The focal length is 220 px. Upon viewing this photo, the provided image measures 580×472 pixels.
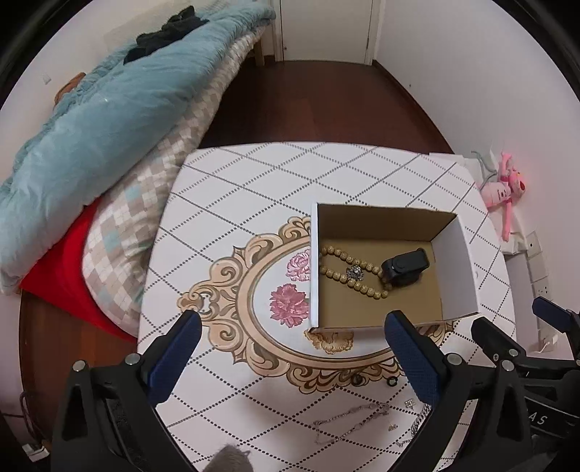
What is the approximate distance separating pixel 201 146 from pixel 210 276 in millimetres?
1009

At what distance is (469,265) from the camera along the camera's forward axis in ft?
0.60

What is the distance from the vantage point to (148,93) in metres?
0.27

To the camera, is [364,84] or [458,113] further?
[364,84]

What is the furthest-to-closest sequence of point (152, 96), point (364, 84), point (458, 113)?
point (364, 84)
point (458, 113)
point (152, 96)

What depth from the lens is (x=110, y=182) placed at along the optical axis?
268 millimetres

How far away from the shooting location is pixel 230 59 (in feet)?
2.07

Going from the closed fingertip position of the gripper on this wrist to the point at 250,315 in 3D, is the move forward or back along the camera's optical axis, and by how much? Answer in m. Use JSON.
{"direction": "forward", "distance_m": 0.108}

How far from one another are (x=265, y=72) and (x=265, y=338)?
6.417ft

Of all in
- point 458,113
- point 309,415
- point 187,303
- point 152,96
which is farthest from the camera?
point 458,113

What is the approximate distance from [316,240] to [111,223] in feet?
1.02

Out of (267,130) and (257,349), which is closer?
(257,349)

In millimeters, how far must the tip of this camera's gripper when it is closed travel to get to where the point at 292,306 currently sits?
116

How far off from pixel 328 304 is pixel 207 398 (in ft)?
0.59

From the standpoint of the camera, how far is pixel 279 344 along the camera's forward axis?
0.23m

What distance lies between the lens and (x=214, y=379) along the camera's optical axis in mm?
206

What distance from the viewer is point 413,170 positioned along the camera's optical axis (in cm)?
32.7

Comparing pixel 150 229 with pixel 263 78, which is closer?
pixel 150 229

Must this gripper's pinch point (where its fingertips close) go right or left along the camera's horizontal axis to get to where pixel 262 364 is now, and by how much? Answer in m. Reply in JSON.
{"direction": "left", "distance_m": 0.031}

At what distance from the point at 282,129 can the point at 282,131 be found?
0.78 inches

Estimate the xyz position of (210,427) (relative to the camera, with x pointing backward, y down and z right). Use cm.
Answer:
(-18.0, 20.7, -9.3)

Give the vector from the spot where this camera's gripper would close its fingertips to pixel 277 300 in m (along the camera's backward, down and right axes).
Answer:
(-0.115, 0.025, -0.015)

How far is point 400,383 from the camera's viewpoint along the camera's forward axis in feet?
0.65

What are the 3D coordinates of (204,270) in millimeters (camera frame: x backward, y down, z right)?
(-262, 30, -108)

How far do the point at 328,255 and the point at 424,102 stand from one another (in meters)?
1.43

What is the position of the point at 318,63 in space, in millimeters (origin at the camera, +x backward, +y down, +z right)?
(-1519, -1675, 248)

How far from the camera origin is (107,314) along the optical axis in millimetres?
255
